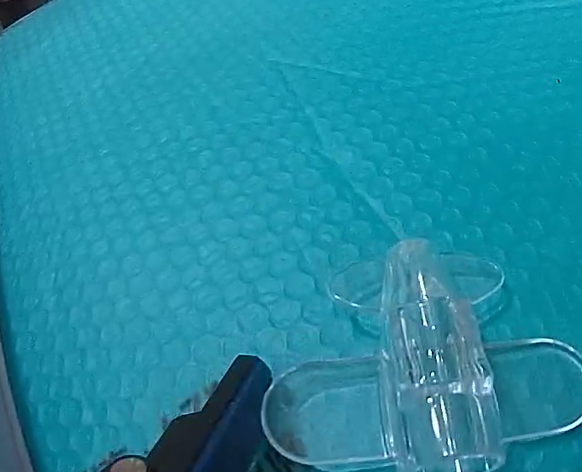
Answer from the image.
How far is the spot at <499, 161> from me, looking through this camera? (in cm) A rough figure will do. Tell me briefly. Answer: Measured from the camera, the spot at <499, 161> is 15 centimeters away.
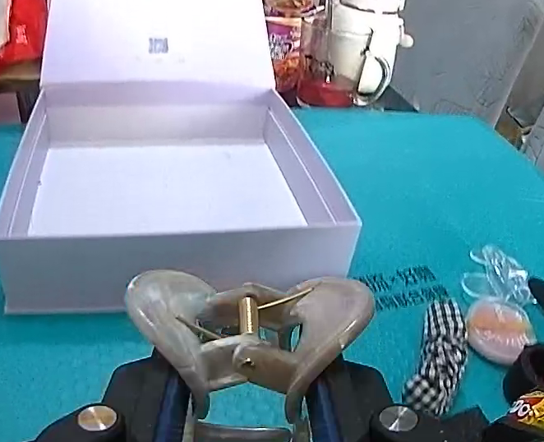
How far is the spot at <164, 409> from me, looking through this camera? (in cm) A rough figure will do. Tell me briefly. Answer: Measured from the camera, the spot at <164, 409> is 8 centimeters away.
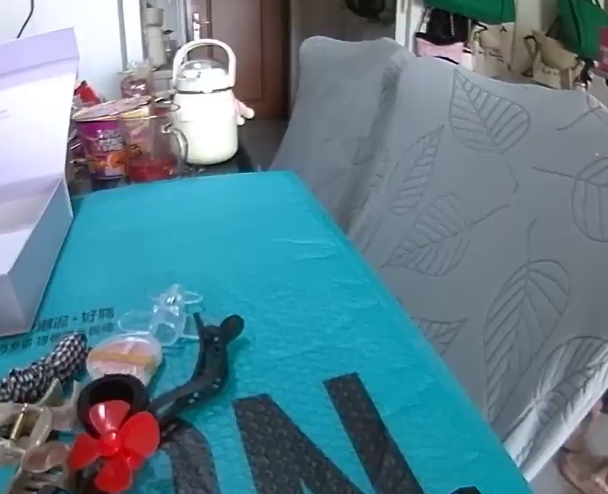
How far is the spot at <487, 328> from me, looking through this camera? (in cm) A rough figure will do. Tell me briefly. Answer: Measured from the camera, the spot at <487, 328> is 41 centimeters away.
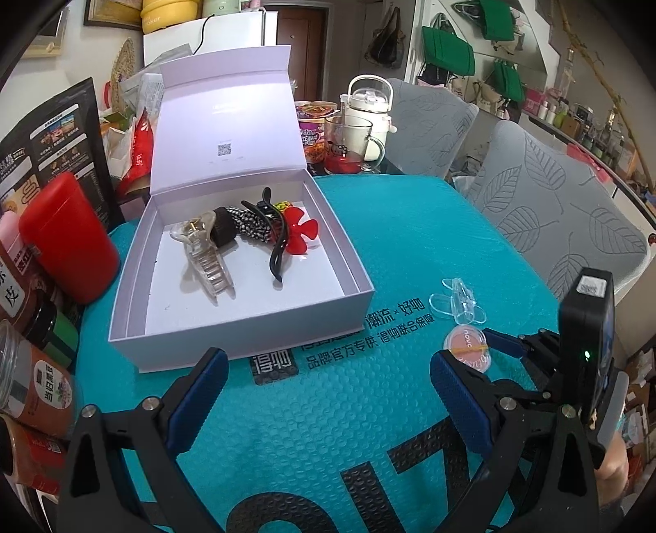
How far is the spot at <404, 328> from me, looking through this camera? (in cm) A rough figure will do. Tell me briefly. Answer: Measured from the camera, the spot at <404, 328> is 23 centimeters away.
